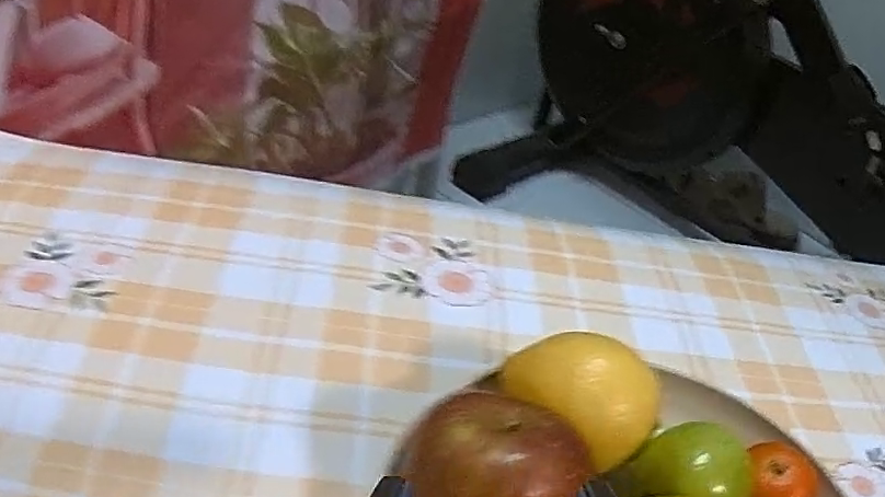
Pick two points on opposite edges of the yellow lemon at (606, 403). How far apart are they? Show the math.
True size: about 5.5 cm
Edge pixels: (536, 343), (645, 437)
Size in the image = sqrt((645 - 536)^2 + (437 - 343)^2) = 144 px
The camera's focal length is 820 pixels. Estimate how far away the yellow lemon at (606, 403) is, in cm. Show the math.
Distance from the camera = focal length * true size / size in the image = 820 * 5.5 / 144 = 31.3 cm
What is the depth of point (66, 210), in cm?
40.7
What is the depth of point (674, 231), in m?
1.502
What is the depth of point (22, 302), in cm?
34.5
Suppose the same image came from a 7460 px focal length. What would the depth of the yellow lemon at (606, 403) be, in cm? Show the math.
Distance from the camera = focal length * true size / size in the image = 7460 * 5.5 / 144 = 284.9 cm
